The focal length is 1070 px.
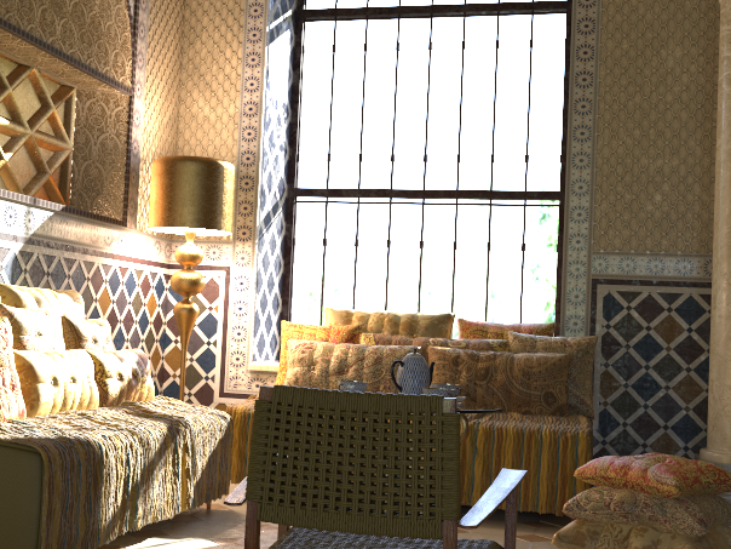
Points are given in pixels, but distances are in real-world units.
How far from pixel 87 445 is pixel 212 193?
3.67 metres

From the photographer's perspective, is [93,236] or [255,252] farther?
[255,252]

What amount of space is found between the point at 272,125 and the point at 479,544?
7.21 m

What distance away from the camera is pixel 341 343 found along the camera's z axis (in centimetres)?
924

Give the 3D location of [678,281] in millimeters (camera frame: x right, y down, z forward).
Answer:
(2632, 62, 9234)

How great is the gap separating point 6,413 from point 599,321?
17.5 feet

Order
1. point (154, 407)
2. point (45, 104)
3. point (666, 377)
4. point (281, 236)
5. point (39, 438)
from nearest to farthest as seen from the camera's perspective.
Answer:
point (39, 438) < point (154, 407) < point (45, 104) < point (666, 377) < point (281, 236)

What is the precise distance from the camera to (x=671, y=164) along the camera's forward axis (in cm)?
931

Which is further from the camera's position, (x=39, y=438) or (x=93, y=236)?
(x=93, y=236)

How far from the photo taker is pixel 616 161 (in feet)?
30.9

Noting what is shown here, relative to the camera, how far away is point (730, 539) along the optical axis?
23.5 ft

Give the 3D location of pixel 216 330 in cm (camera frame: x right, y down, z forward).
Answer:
(-142, 53, 1007)

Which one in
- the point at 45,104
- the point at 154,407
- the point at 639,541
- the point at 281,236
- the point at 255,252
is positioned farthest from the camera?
the point at 281,236

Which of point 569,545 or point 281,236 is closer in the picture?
point 569,545

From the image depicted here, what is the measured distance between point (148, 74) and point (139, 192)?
3.51 feet

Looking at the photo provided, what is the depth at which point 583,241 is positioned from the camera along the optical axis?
9418mm

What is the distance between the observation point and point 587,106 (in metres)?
9.49

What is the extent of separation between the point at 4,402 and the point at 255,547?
10.2 ft

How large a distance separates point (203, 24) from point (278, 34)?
75 cm

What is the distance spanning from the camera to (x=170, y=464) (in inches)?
270

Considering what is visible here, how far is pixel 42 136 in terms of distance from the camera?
8.24 m

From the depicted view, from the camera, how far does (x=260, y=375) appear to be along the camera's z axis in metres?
9.95

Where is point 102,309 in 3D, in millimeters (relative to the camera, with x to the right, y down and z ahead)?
(-2194, 293, 8812)
